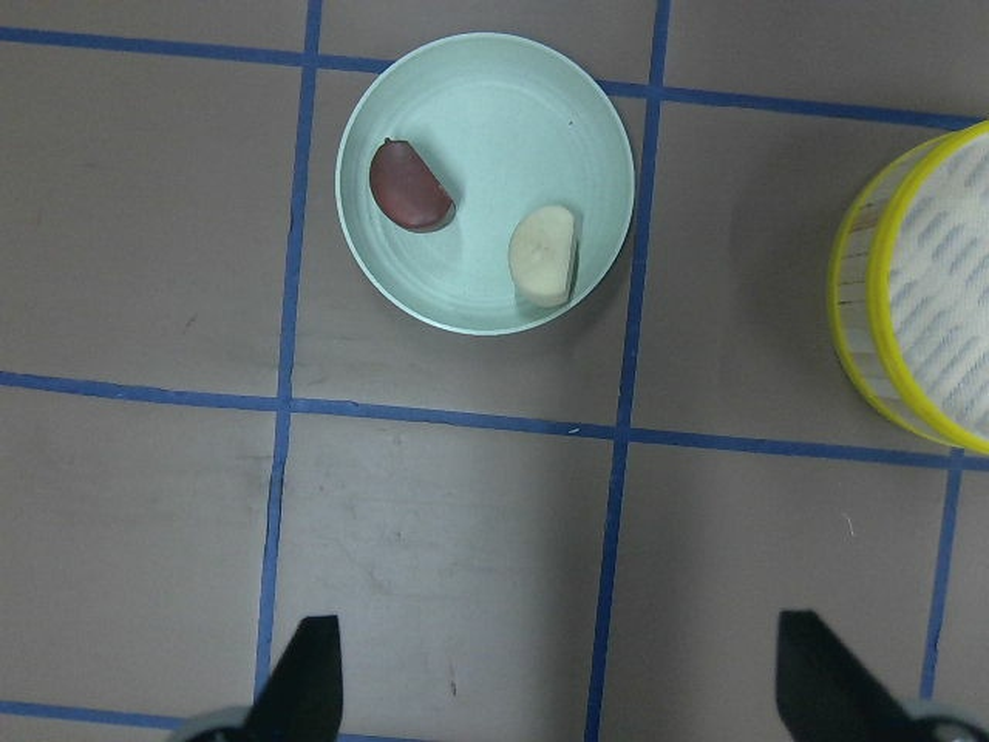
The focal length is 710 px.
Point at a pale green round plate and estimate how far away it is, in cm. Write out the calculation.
Position in the image: (513, 127)
Edge pixels: (484, 33), (484, 334)
Size in the image = 334 - 33 = 301 px
Real size ≈ 19.5 cm
Depth = focal length · real size / size in the image = 710 · 19.5 / 301 = 46.0 cm
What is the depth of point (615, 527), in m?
0.50
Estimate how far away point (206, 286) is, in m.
0.49
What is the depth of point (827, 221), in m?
0.49
